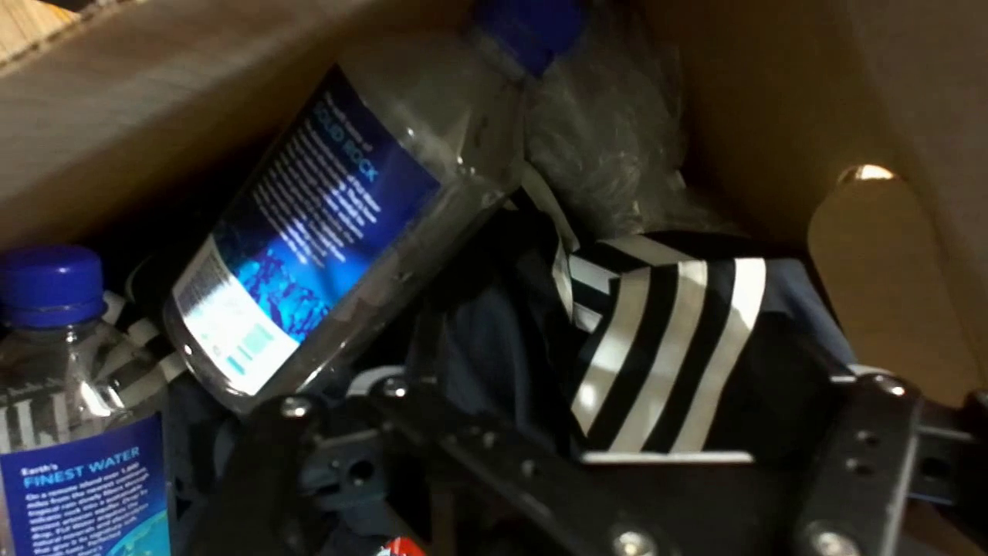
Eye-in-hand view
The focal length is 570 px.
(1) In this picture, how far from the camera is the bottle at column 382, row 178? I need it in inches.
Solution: 6.3 in.
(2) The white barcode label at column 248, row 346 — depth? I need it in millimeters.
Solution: 187 mm.
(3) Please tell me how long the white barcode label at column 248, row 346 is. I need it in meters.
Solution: 0.047 m.
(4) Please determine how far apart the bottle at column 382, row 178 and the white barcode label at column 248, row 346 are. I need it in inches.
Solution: 3.0 in.
